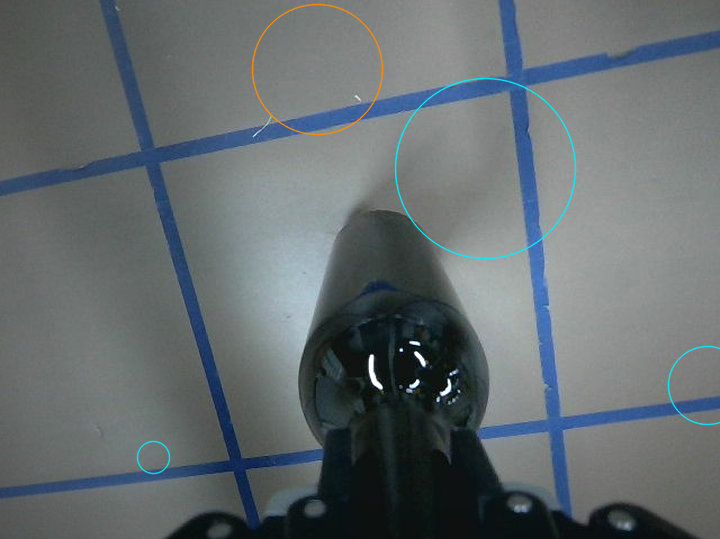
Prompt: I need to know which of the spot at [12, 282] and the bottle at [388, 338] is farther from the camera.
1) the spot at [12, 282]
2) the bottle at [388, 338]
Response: 1) the spot at [12, 282]

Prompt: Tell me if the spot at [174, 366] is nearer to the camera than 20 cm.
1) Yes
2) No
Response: 2) No

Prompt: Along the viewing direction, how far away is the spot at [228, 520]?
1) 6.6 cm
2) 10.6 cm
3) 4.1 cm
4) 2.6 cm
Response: 2) 10.6 cm

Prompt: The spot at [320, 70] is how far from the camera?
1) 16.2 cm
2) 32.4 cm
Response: 2) 32.4 cm

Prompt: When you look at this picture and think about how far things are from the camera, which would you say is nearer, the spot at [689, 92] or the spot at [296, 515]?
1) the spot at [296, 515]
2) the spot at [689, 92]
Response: 1) the spot at [296, 515]

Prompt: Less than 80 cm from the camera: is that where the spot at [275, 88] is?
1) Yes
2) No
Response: 1) Yes

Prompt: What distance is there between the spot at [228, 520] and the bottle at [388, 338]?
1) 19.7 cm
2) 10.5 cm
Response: 2) 10.5 cm

